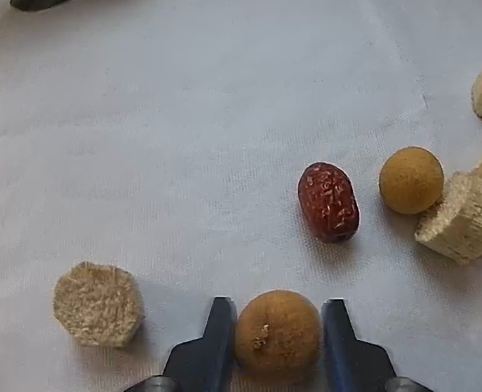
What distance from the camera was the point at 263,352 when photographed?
10.0 cm

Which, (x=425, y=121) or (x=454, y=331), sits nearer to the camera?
(x=454, y=331)

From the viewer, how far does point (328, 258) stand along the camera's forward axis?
13.5 centimetres

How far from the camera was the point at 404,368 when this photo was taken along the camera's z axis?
115mm

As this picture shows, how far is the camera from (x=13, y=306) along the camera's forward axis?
129 millimetres

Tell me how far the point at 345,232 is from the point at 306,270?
0.061 ft

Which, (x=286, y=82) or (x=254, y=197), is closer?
(x=254, y=197)

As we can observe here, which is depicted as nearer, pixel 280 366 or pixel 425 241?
pixel 280 366

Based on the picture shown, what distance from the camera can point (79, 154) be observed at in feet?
0.527

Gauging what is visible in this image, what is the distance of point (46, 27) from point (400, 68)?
0.201 m

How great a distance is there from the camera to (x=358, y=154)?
0.156 meters

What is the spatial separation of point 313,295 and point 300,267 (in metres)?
0.011

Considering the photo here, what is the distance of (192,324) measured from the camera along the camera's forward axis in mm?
125

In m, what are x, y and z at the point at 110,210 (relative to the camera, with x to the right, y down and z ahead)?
(-0.049, 0.005, 0.147)

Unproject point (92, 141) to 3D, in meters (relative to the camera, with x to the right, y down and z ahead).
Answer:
(-0.063, -0.023, 0.163)

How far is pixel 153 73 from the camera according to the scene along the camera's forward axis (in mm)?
182

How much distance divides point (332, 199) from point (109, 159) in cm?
9.0

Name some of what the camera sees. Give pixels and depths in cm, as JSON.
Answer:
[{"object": "red date", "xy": [329, 202], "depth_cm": 13.0}, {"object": "white cloth", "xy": [151, 116], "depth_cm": 16.9}, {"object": "brown longan", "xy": [276, 337], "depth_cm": 10.1}]
